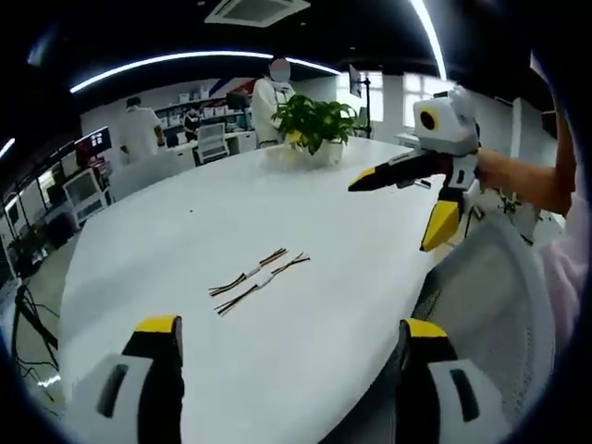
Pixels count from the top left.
Is the white table near (305, 203) or is the potted green plant near (314, 124) the farther one from the camera?
[a] the potted green plant
[b] the white table
Answer: a
I want to know how far the white table near (305, 203) is from the point at (258, 299).
[a] 12.7 inches
[b] 20.6 inches
Answer: a
Which would the camera see as farther away: the point at (439, 157) or the point at (258, 299)?
[a] the point at (439, 157)
[b] the point at (258, 299)
Answer: b
Tell me the distance from the viewpoint to the point at (310, 295).
[a] 23.1 inches
[b] 101.4 inches
[c] 48.4 inches
[d] 11.0 inches
Answer: d
How much larger is the depth of the point at (384, 116) than that of the point at (376, 260)?
[a] 102.7 inches
[b] 161.1 inches
Answer: b
how far away is the point at (350, 125) from the camera in this shot
[a] 53.5 inches
[b] 27.7 inches
Answer: b
How far does the camera sit from the point at (176, 202)?
[a] 42.6 inches
[b] 75.9 inches
[c] 23.9 inches
Answer: c
